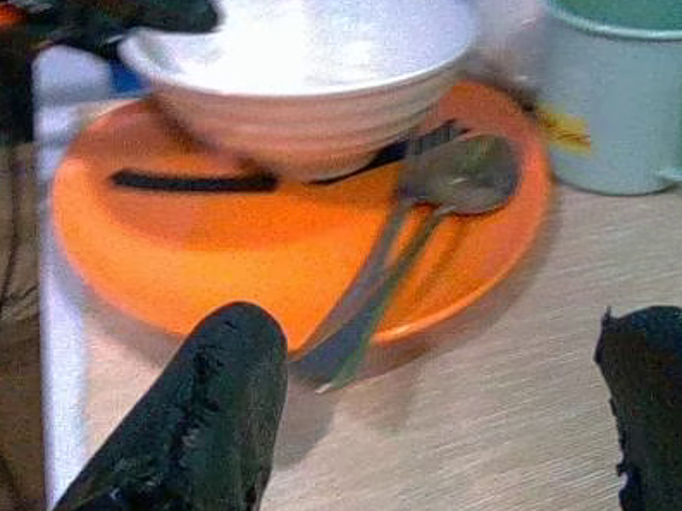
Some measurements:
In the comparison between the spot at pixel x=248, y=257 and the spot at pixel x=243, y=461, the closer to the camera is the spot at pixel x=243, y=461.
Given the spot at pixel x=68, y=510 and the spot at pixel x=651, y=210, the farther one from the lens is the spot at pixel x=651, y=210.
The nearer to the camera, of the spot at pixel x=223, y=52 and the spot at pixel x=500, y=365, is the spot at pixel x=500, y=365.
